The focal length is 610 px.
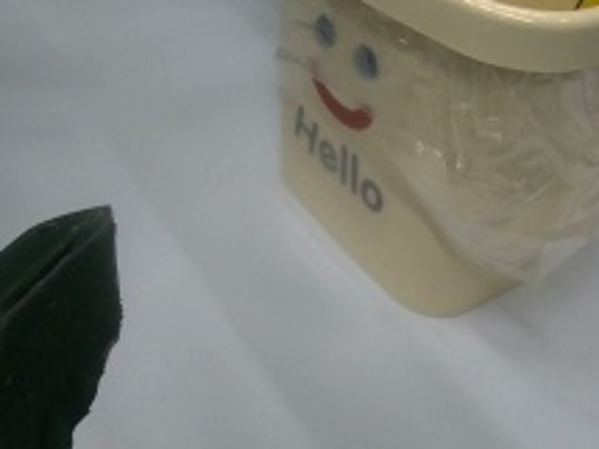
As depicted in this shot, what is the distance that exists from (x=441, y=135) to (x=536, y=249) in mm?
65

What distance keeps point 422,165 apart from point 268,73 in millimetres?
228

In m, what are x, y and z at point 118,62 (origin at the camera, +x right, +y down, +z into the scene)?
(-0.128, -0.115, 0.429)

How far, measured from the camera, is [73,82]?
407mm

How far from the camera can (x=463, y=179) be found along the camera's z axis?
0.719 feet

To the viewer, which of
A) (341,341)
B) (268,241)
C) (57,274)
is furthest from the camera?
(268,241)

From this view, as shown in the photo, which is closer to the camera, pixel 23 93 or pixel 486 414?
pixel 486 414

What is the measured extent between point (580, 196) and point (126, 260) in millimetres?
205

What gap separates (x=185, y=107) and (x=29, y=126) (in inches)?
3.72

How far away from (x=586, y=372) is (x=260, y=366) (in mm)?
143

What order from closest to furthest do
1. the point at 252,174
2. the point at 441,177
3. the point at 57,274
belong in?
1. the point at 57,274
2. the point at 441,177
3. the point at 252,174

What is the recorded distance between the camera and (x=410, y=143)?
23.2 cm

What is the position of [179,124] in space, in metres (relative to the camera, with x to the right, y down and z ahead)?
(-0.075, -0.063, 0.380)

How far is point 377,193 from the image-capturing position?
26.5 cm

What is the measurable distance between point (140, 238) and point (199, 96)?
5.34 inches

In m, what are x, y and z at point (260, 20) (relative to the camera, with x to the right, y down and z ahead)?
(-0.032, -0.166, 0.491)

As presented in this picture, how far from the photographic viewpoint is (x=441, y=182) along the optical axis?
8.93 inches

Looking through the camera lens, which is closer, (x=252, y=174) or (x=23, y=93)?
(x=252, y=174)

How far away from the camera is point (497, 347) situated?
0.27 m

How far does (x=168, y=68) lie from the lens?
427 mm

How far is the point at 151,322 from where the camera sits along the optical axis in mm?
269

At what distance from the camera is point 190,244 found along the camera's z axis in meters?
0.30

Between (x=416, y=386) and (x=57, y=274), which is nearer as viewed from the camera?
(x=57, y=274)
